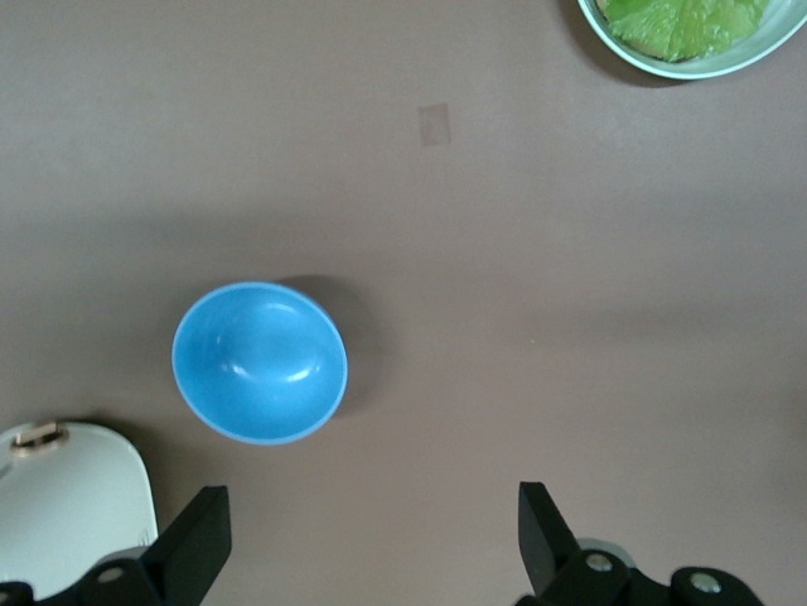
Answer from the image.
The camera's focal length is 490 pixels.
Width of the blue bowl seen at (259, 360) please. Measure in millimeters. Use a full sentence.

Side to side, the width of the blue bowl seen at (259, 360) is about 133 millimeters.

